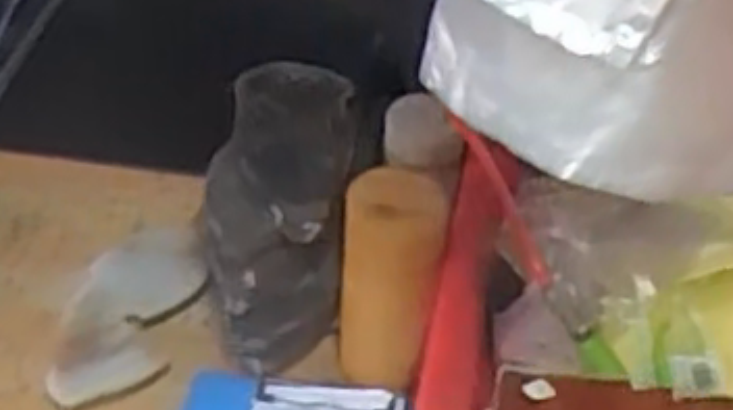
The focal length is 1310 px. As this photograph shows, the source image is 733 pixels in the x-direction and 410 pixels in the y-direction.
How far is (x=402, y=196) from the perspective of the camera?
1.002 meters

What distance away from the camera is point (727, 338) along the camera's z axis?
3.492 ft

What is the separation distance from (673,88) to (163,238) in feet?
2.302

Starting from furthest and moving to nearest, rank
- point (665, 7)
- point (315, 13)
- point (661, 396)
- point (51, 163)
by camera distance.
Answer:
point (315, 13), point (51, 163), point (661, 396), point (665, 7)

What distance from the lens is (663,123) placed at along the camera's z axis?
0.633m

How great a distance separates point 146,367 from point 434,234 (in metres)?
0.284

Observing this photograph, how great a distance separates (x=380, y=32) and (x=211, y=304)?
1091 mm

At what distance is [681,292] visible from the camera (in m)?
1.105

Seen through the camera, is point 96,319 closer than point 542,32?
No

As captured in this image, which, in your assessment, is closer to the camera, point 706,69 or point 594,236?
point 706,69

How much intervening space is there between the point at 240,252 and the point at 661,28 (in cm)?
52.8

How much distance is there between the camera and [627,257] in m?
1.033

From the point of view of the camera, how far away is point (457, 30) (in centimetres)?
66.3

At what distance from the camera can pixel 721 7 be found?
23.70 inches

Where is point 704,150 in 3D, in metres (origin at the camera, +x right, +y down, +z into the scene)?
(0.166, -0.026, 0.644)

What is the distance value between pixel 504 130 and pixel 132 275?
24.22 inches

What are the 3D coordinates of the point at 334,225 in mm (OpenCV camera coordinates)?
(-27, 17, 1084)

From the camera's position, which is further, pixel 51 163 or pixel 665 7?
pixel 51 163

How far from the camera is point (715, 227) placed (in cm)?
109.4

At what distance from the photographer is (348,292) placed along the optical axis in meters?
1.052

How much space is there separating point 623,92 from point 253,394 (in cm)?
54.8

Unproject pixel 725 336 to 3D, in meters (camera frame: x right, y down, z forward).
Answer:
(0.294, 0.107, 1.067)

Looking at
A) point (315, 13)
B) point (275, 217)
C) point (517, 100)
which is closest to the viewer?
point (517, 100)
